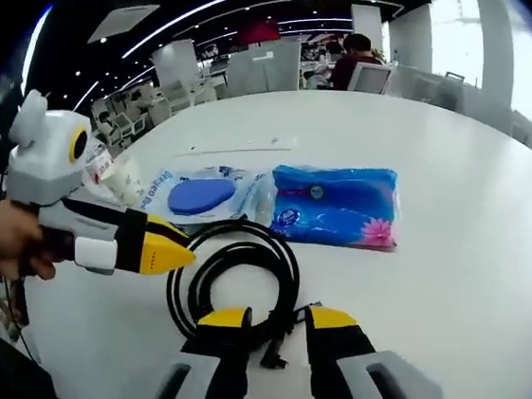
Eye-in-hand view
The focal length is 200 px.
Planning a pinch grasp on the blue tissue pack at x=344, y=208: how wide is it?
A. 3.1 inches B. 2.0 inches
A.

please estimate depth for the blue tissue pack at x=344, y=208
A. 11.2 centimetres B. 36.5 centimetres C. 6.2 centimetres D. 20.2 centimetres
D.

